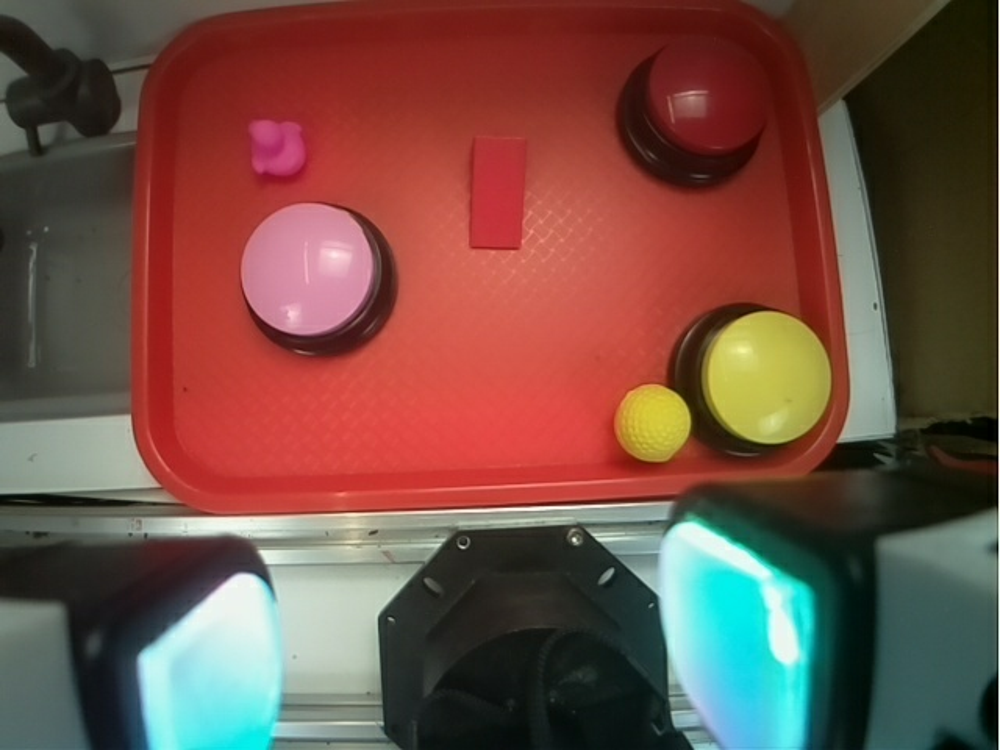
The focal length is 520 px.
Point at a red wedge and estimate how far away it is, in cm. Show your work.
Pixel: (496, 191)
Edge pixels: (496, 249), (499, 138)
Apparent size = sqrt((499 - 496)**2 + (249 - 138)**2) = 111 px
Actual size ~ 6.4 cm
Distance from the camera = focal length * actual size / apparent size = 520 * 6.4 / 111 = 30.0 cm
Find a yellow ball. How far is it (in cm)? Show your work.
Pixel: (650, 424)
Edge pixels: (653, 385), (653, 463)
Apparent size = 463 - 385 = 78 px
Actual size ~ 4.1 cm
Distance from the camera = focal length * actual size / apparent size = 520 * 4.1 / 78 = 27.3 cm
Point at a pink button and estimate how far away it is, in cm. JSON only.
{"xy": [310, 275], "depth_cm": 25.9}
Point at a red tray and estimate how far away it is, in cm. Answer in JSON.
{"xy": [467, 455], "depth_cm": 28.9}
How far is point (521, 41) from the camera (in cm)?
30.6
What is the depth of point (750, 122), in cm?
26.8
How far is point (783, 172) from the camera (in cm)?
30.2
